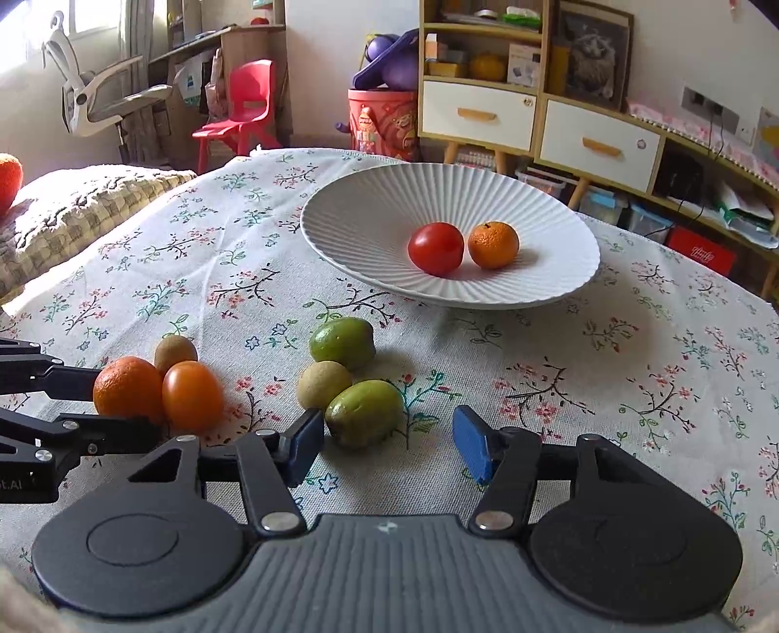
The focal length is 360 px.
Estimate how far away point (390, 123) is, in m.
1.07
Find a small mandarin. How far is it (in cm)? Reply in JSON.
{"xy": [493, 245], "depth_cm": 22.4}
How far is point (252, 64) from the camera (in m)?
1.07
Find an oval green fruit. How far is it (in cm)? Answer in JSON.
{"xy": [363, 412], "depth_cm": 14.1}
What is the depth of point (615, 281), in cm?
25.3
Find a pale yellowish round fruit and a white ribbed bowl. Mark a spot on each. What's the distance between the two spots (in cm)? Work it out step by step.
Pale yellowish round fruit: at (324, 382), depth ≈ 15.5 cm
White ribbed bowl: at (370, 214), depth ≈ 26.8 cm
Gap in the image plane ≈ 11.2 cm
Depth gap = 26.8 - 15.5 = 11.3 cm
Straight-line distance = sqrt(gap in the image plane^2 + depth gap^2) = sqrt(11.2^2 + 11.3^2) = 15.9 cm
